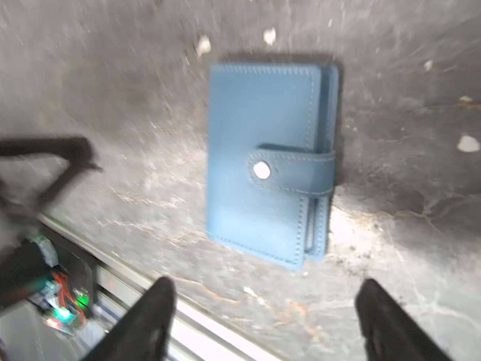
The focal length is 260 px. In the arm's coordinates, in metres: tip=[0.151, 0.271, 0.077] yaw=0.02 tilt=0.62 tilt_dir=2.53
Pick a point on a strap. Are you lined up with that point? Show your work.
Strap: pixel (302, 172)
Spot straight below the gripper: (318, 226)
Error right in the image ≈ -0.005 m
Error up in the image ≈ 0.030 m
Image right, in the arm's axes = (cos(yaw), sin(yaw)) = (cos(0.02), sin(0.02)) = (1.000, 0.020)
Image up, in the arm's axes = (-sin(yaw), cos(yaw)) = (-0.020, 1.000)
Move = error right × image right + error up × image up = -0.005 × (1.000, 0.020) + 0.030 × (-0.020, 1.000) = (-0.006, 0.030) m
New position = tip + move = (0.151, 0.271) + (-0.006, 0.030) = (0.145, 0.301) m
Distance to move = √((-0.006)² + 0.030²) = 0.031 m
Lined up (within 0.02 m)? 0.031 ≥ 0.02, so no
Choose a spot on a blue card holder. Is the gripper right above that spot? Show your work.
Blue card holder: pixel (272, 103)
Spot straight below the gripper: (318, 226)
Error right in the image ≈ -0.024 m
Error up in the image ≈ 0.063 m
Image right, in the arm's axes = (cos(yaw), sin(yaw)) = (cos(0.02), sin(0.02)) = (1.000, 0.020)
Image up, in the arm's axes = (-sin(yaw), cos(yaw)) = (-0.020, 1.000)
Move = error right × image right + error up × image up = -0.024 × (1.000, 0.020) + 0.063 × (-0.020, 1.000) = (-0.025, 0.063) m
New position = tip + move = (0.151, 0.271) + (-0.025, 0.063) = (0.126, 0.334) m
Distance to move = √((-0.025)² + 0.063²) = 0.068 m
Lined up (within 0.02 m)? 0.068 ≥ 0.02, so no
